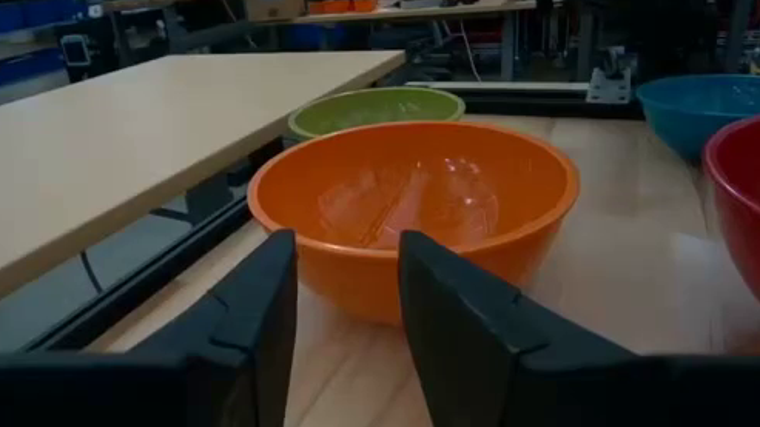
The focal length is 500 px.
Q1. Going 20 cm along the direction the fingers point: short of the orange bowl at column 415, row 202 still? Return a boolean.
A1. True

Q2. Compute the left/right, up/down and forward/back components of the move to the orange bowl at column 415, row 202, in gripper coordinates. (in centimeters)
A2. Right: 7 cm, then down: 12 cm, then forward: 29 cm

